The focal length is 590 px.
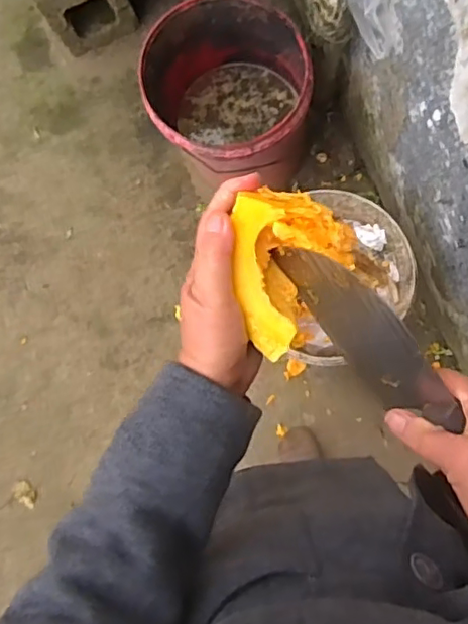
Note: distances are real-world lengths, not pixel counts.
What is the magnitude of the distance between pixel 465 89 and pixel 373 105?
1.235 feet

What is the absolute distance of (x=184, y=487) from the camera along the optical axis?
1.218 ft

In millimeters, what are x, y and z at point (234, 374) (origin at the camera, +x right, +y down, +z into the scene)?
(2, 38, 386)

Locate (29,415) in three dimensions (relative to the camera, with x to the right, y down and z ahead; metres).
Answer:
(-0.445, 0.221, 1.373)

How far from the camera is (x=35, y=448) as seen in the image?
1363 mm

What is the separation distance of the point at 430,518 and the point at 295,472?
0.532 feet

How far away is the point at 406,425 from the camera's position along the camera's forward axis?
0.394 m

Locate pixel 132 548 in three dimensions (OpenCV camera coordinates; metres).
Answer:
(-0.057, 0.137, 0.365)

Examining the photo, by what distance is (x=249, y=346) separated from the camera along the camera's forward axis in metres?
0.396

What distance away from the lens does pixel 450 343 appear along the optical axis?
121.7 cm

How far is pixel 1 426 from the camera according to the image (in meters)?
1.374

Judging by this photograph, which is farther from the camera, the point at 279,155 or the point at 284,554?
the point at 279,155

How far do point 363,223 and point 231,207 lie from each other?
2.463 feet

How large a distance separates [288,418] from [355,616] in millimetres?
1063

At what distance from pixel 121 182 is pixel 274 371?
1.845 ft

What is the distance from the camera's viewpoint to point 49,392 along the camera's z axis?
1373 millimetres

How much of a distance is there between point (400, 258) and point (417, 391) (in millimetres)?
683

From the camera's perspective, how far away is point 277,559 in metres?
0.404

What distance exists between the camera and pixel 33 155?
138.3 cm
